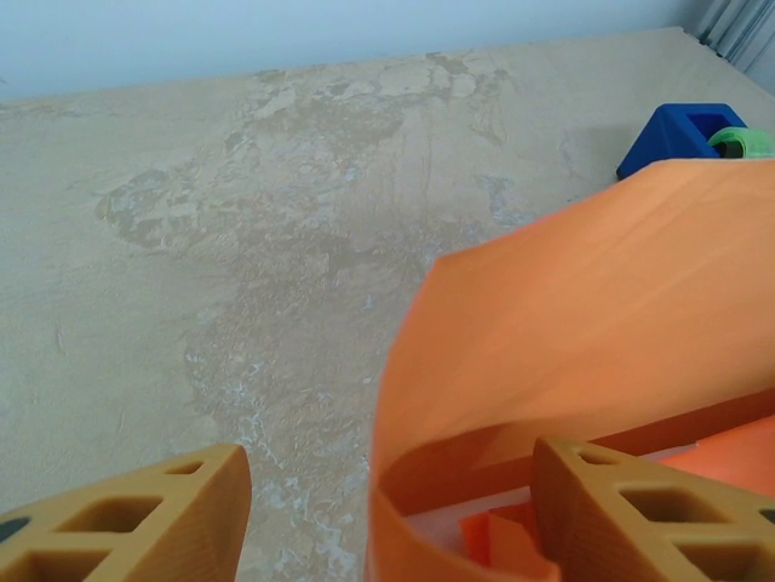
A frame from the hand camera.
If arms enter from the left and right edges of the photo and the nearer arm always does the grasp, should the left arm take the green roll at <733, 142>? No.
If the gripper slid straight sideways into the green roll at <733, 142>, which side of the green roll at <733, 142>, as the camera sees it, would take the hit, left or right? Left.
